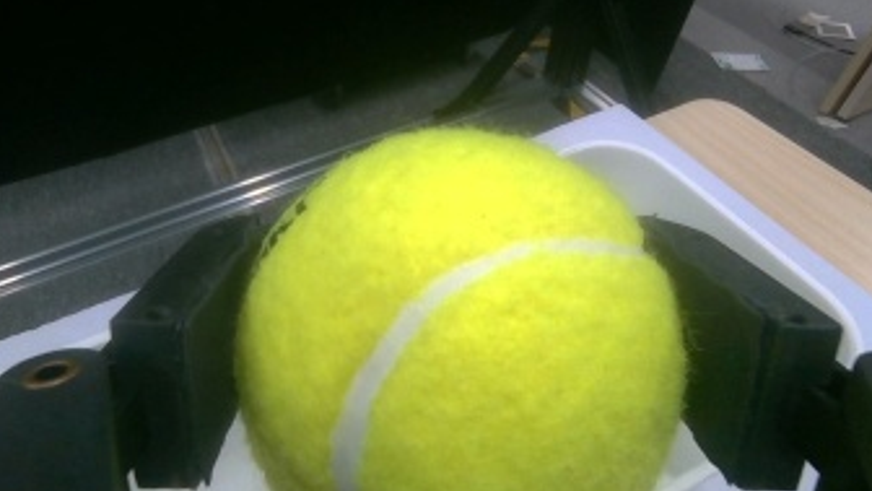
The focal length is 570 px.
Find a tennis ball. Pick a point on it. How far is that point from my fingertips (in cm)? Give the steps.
Where the fingertips would meet: at (440, 245), depth ~ 11.2 cm
Tennis ball: at (460, 346), depth ~ 6.2 cm
Ahead = object depth - fingertip depth = 6.2 - 11.2 = -5.0 cm
Right of the fingertips ~ -0.2 cm
Down from the fingertips ~ 0.8 cm
Straight-line distance = sqrt(ahead**2 + right**2 + down**2) = sqrt((-5.0)**2 + (-0.2)**2 + 0.8**2) = 5.1 cm
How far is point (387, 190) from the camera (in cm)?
7.0
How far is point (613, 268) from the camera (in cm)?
7.0
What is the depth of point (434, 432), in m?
0.062
